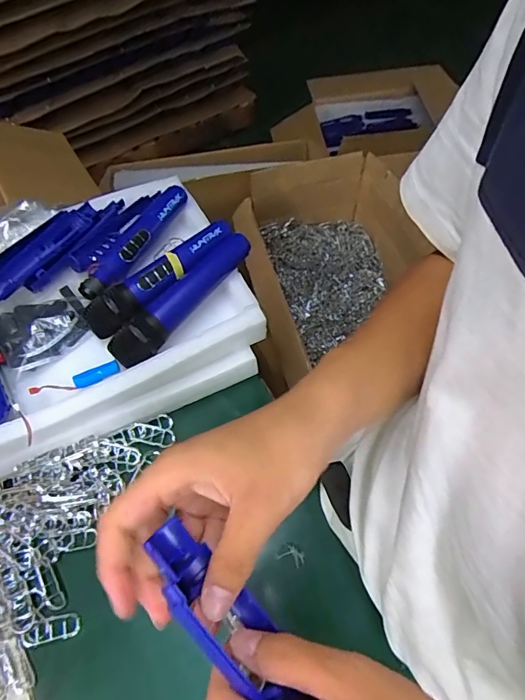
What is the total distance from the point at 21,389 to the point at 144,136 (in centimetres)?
182.3

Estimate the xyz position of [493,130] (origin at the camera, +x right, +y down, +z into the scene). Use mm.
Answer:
(120, -114, 241)

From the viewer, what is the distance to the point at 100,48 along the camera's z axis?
5.471ft

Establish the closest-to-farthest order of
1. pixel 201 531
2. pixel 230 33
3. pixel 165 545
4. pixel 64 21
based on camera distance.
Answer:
pixel 165 545, pixel 201 531, pixel 64 21, pixel 230 33

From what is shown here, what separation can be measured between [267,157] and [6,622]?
4.360ft

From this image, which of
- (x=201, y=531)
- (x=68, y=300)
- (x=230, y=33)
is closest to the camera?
(x=201, y=531)

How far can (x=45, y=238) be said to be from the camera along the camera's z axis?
573 mm

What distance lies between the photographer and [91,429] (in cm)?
51.0

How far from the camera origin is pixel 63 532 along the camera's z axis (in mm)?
469

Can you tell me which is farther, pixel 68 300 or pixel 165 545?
pixel 68 300

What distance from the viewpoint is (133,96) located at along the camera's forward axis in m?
1.86

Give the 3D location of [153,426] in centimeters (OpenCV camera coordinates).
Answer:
(-13.0, 9.2, 53.2)

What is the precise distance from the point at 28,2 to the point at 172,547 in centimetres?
204.1

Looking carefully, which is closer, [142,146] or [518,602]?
[518,602]

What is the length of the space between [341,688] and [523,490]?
0.12 meters

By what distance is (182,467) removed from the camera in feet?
0.74

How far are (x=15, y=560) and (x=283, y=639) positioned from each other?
37.4 cm

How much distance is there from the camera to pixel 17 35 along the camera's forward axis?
1643 mm

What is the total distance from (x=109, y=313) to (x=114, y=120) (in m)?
1.73

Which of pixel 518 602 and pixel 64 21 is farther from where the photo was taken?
pixel 64 21

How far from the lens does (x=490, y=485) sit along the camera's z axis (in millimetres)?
234

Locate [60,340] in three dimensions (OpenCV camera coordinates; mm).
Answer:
(-231, -11, 509)

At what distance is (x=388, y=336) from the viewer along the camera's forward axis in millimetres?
306
